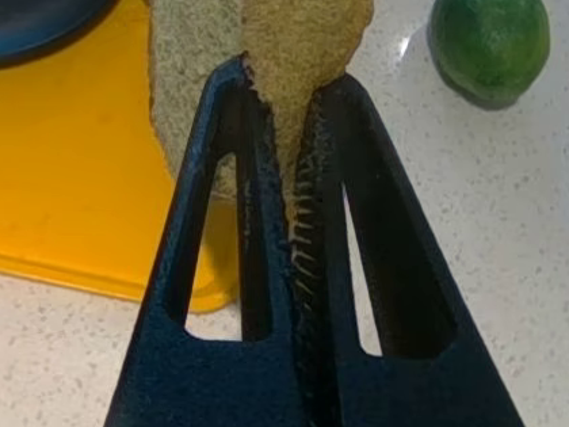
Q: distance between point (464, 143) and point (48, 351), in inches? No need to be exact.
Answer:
11 inches
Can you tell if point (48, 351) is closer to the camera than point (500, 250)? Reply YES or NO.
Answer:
YES
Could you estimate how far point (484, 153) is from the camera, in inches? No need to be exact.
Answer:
21 inches
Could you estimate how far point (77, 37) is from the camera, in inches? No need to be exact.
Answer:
20 inches
